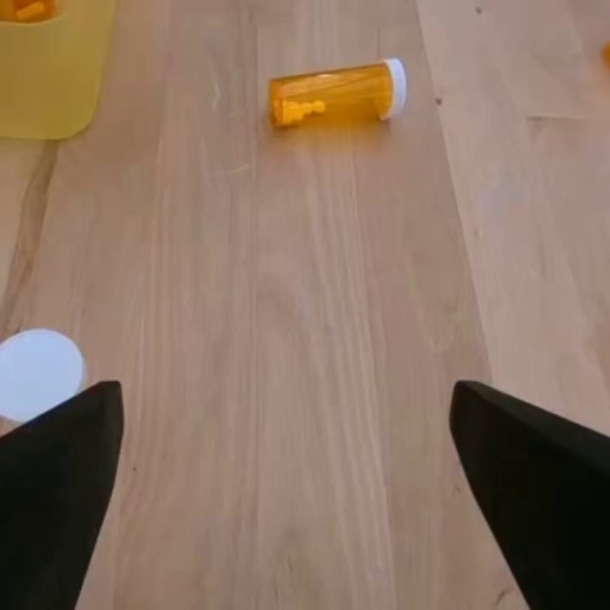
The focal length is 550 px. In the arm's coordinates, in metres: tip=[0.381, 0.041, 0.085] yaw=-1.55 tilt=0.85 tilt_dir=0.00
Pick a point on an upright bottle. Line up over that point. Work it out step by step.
Upright bottle: at (33, 373)
Spot straight below the gripper: (255, 487)
Gap right in the picture ≈ -0.062 m
Gap up in the picture ≈ 0.016 m
Picture right, in the arm's axes = (cos(yaw), sin(yaw)) = (cos(-1.55), sin(-1.55)) = (0.021, -1.000)
Picture up, in the arm's axes = (-sin(yaw), cos(yaw)) = (1.000, 0.021)
Move = gap right * picture right + gap up * picture up = -0.062 * (0.021, -1.000) + 0.016 * (1.000, 0.021) = (0.015, 0.062) m
Target = tip + move = (0.381, 0.041) + (0.015, 0.062) = (0.396, 0.103) m
Length of the move = sqrt(0.015^2 + 0.062^2) = 0.064 m
Lined up before moving (within 0.02 m)? 0.064 >= 0.02, so no
